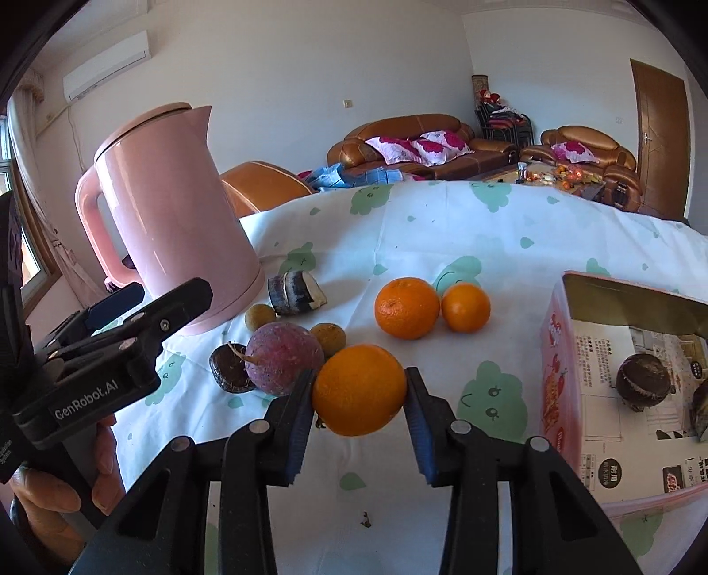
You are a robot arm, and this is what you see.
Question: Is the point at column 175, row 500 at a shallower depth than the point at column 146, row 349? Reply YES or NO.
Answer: YES

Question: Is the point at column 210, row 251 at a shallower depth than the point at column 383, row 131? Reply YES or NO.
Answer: YES

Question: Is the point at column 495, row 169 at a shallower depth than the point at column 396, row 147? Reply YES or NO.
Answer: NO

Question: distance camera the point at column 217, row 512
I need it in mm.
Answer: 109

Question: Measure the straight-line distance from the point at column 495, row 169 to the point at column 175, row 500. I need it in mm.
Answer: 3127

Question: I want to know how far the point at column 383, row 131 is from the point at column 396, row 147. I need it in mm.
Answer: 475

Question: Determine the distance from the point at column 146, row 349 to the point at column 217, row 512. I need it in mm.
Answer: 113

